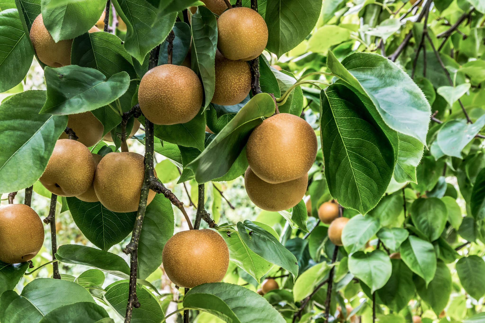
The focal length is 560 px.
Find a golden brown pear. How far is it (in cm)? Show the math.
Location: (281, 148)
Edge pixels: (253, 171), (311, 126)
Apparent span = sqrt((311 - 253)**2 + (171 - 126)**2) = 73 px
Actual span ~ 7.0 cm
Depth = focal length * actual span / apparent span = 560 * 7.0 / 73 = 53.7 cm
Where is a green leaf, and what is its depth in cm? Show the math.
Location: (354, 150)
Edge pixels: (335, 84), (368, 210)
Apparent span = sqrt((368 - 335)**2 + (210 - 84)**2) = 130 px
Actual span ~ 13.5 cm
Depth = focal length * actual span / apparent span = 560 * 13.5 / 130 = 58.2 cm
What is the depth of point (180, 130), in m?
0.641
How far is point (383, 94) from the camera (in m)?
0.516
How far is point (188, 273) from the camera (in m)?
0.559
